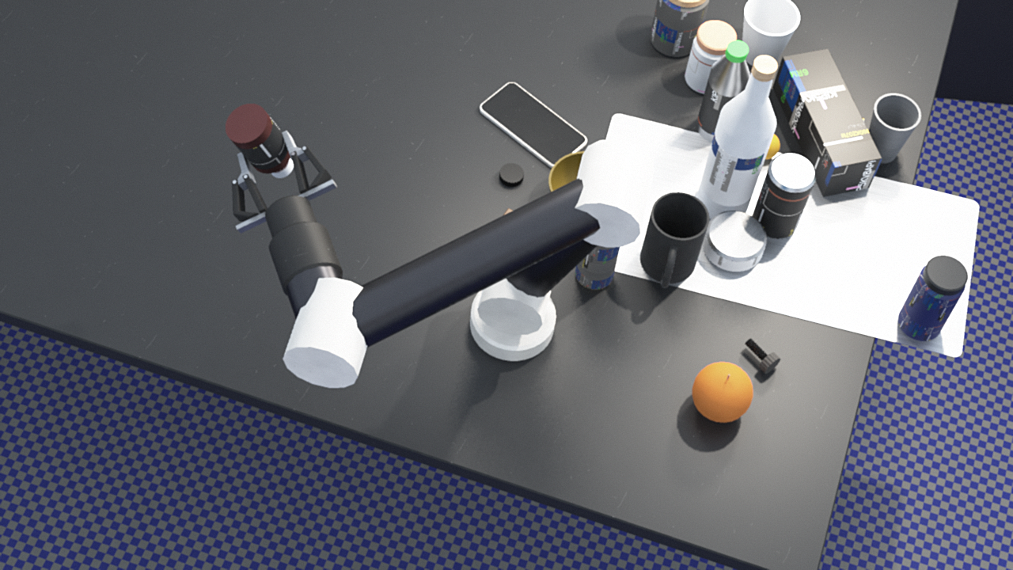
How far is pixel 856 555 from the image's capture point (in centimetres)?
279.3

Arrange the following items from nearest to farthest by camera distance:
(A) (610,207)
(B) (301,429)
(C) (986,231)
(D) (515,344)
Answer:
1. (A) (610,207)
2. (D) (515,344)
3. (B) (301,429)
4. (C) (986,231)

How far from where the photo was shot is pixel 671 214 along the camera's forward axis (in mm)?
2270

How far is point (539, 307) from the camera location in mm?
2099

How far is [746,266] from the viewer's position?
2.28 meters

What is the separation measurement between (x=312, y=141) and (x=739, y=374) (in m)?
0.70

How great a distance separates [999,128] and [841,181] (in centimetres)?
110.4

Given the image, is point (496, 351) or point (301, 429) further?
point (301, 429)

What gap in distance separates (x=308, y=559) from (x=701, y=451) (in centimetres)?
84.9

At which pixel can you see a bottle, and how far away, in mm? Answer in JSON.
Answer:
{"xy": [259, 140], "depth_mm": 1947}

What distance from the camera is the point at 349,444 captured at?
2835 millimetres

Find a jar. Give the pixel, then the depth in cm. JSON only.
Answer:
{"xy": [933, 298], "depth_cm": 216.4}

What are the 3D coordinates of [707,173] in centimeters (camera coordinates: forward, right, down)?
(228.8, 27.8, -15.4)

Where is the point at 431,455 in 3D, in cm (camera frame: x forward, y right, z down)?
(211.2, -9.6, 21.8)

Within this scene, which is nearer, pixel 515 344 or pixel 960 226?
pixel 515 344

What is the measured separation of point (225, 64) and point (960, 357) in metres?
1.45

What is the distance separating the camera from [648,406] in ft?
7.13

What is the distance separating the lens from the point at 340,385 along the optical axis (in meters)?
1.87

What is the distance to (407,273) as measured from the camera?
186.5 cm
